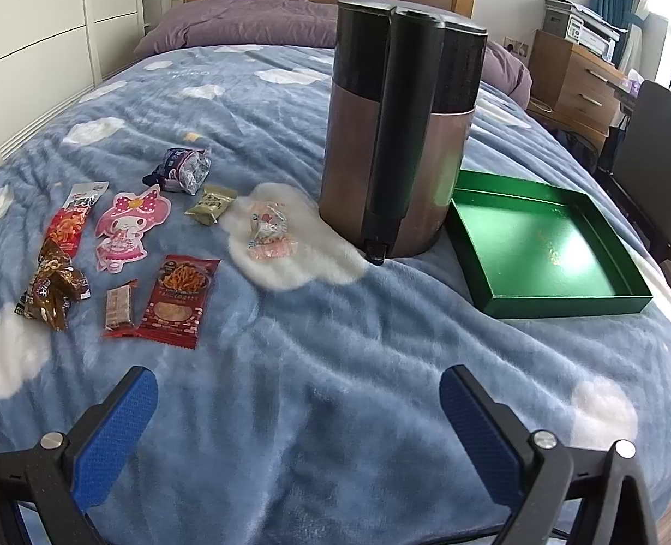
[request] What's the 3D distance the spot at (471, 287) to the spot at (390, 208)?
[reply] 13.9 centimeters
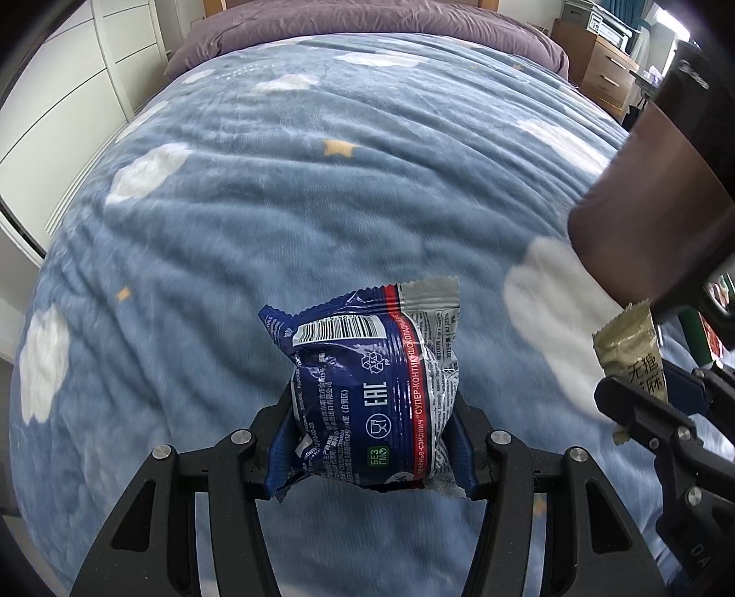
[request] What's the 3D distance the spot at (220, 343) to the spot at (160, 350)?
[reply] 4.9 centimeters
